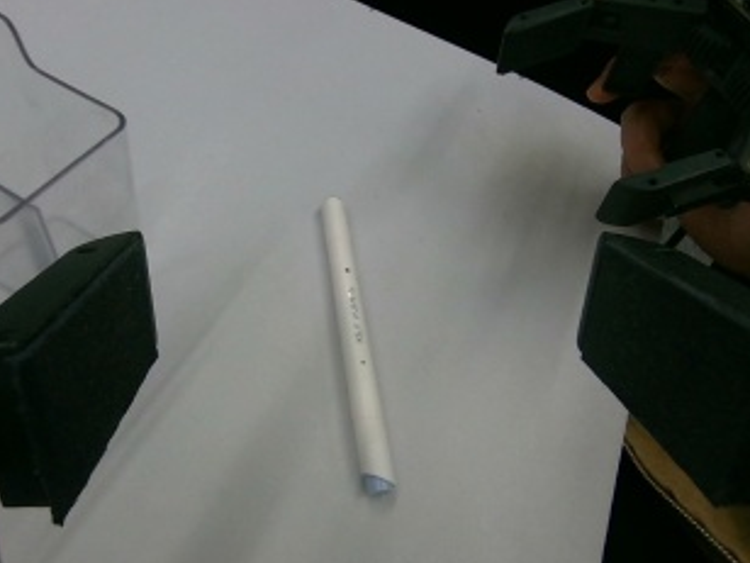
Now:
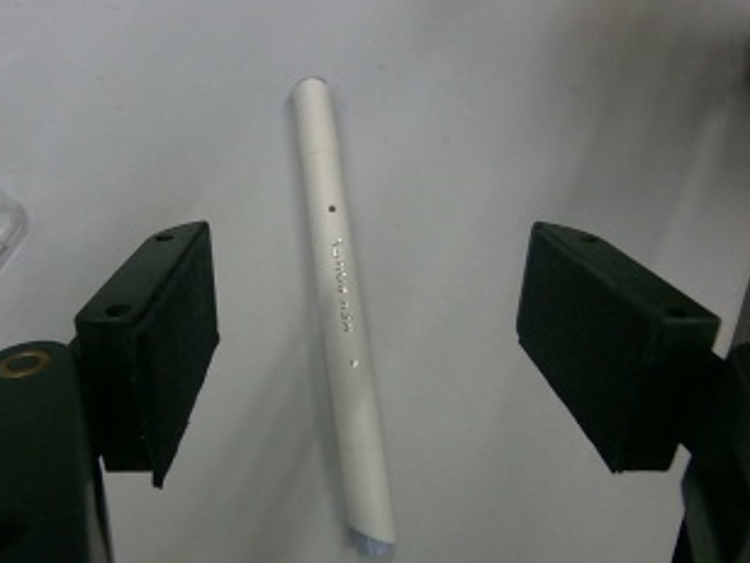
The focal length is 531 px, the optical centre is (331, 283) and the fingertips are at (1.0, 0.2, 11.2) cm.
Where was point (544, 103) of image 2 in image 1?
[483, 222]
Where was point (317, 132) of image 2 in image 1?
[336, 226]
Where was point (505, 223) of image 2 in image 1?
[461, 292]
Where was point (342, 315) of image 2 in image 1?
[355, 332]
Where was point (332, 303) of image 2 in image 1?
[347, 324]
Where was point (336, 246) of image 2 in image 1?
[350, 292]
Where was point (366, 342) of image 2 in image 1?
[371, 353]
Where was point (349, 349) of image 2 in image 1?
[360, 353]
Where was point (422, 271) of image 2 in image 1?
[408, 316]
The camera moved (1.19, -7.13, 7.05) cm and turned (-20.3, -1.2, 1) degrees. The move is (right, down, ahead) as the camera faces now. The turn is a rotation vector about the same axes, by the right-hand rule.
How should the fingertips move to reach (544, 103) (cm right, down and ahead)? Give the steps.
Same point in image 1: (483, 222)
Lens distortion: small
With the camera's turn undone = (483, 222) rotated by (20.3, 1.2, -1) degrees = (510, 10)
Parallax in y = 10 - 103 = -93 px
Pixels from centre = 10 - 283 = -273 px
Depth = (focal length · move down - pixels from centre · move ahead) / parallax = (531 · (-7.13) - (-273) · 7.05) / (-93) = (-3786.03 - (-1924.65)) / (-93) = -1861.38 / (-93) = 20.0 cm
Right of the camera = (x - centre x) · depth / focal length = (544 - 331) · 20.0 / 531 = 8.0 cm
Down from the camera = (y - centre y) · depth / focal length = (103 - 283) · 20.0 / 531 = -6.8 cm
Offset = (right, down, depth) - fingertips = (8.0, -6.8, 20.0) - (1.0, 0.2, 11.2) = (7.0, -7.0, 8.8) cm
If I closed now, would that point be between the fingertips? no
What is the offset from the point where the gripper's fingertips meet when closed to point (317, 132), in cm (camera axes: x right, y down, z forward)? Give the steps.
Same point in image 1: (336, 226)
Lens distortion: small
With the camera's turn undone = (336, 226) rotated by (20.3, 1.2, -1) degrees = (346, 19)
Parallax in y = 19 - 132 = -113 px
Pixels from centre = 19 - 283 = -264 px
Depth = (focal length · move down - pixels from centre · move ahead) / parallax = (531 · (-7.13) - (-264) · 7.05) / (-113) = (-3786.03 - (-1861.2)) / (-113) = -1924.83 / (-113) = 17.0 cm
Right of the camera = (x - centre x) · depth / focal length = (317 - 331) · 17.0 / 531 = -0.4 cm
Down from the camera = (y - centre y) · depth / focal length = (132 - 283) · 17.0 / 531 = -4.8 cm
Offset = (right, down, depth) - fingertips = (-0.4, -4.8, 17.0) - (1.0, 0.2, 11.2) = (-1.4, -5.0, 5.8) cm
If I closed now, would that point be between the fingertips? no
